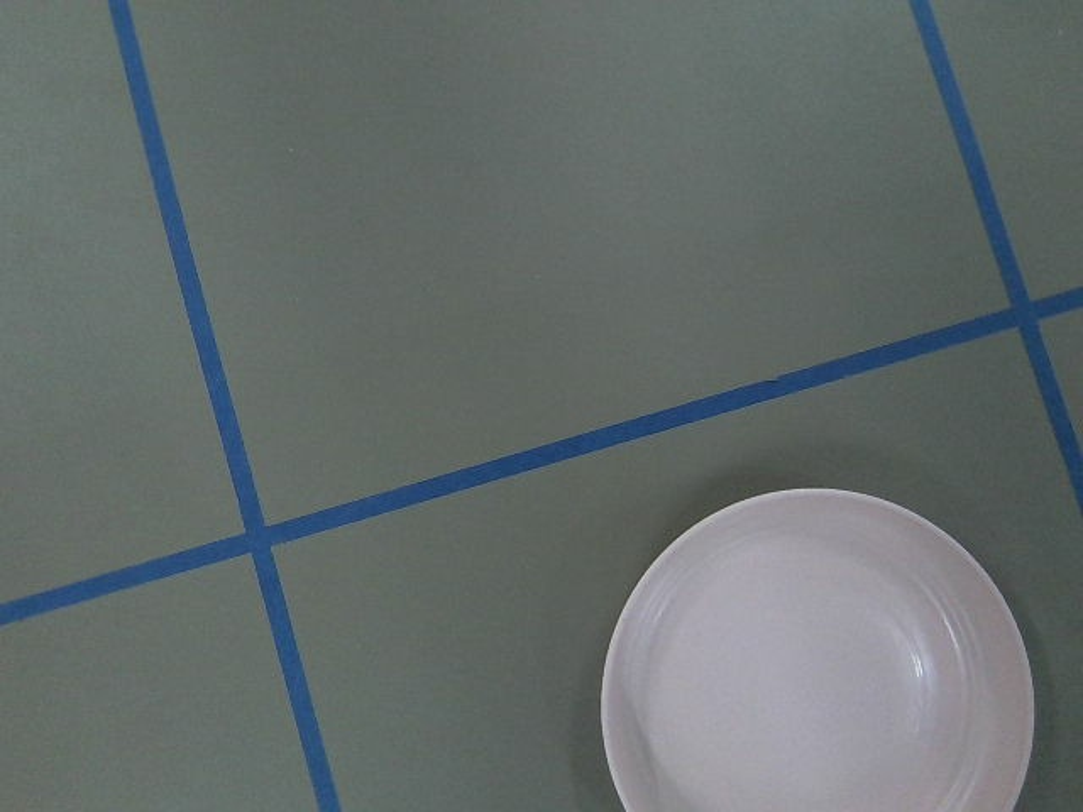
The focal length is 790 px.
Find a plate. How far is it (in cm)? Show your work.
Pixel: (818, 655)
Edge pixels: (610, 650), (1024, 650)
Span in the image = 1024 - 610 = 414 px
Physical span ≈ 19.6 cm
Depth = focal length * physical span / span in the image = 790 * 19.6 / 414 = 37.4 cm
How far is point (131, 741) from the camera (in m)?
0.390
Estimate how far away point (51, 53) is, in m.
0.413
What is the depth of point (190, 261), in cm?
40.6
